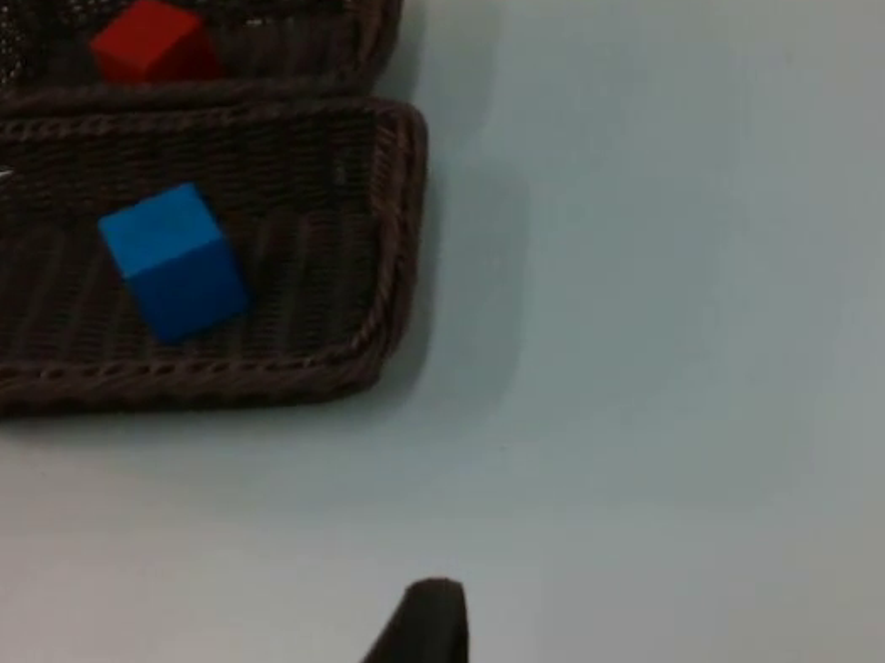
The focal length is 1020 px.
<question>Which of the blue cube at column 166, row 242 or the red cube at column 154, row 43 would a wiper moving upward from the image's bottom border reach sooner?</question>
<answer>the blue cube</answer>
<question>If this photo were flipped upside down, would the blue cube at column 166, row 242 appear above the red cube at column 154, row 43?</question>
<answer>yes</answer>
